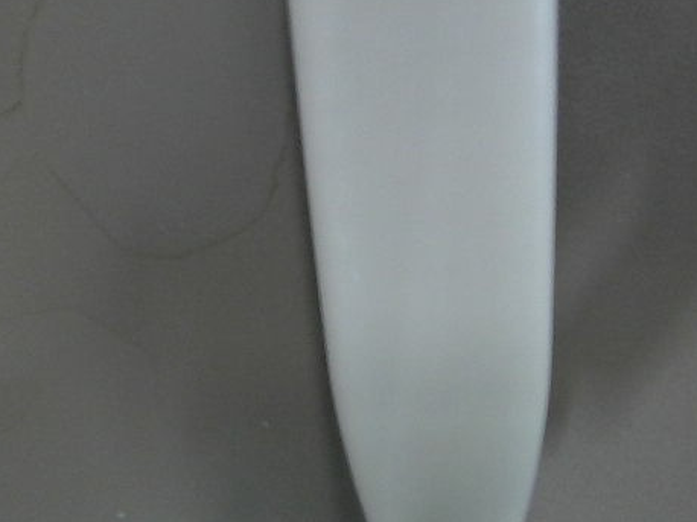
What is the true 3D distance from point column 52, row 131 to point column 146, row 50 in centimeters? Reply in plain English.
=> They're about 2.9 cm apart.
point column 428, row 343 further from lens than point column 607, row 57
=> No.
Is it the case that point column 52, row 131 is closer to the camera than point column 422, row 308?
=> No.
